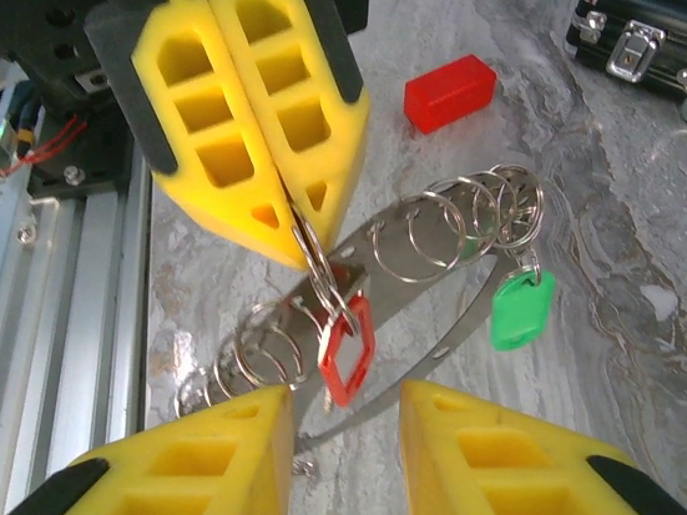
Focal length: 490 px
Judging from the image, the red block is about 0.069m long.
From the image, the width of the red block is estimated at 0.037m.
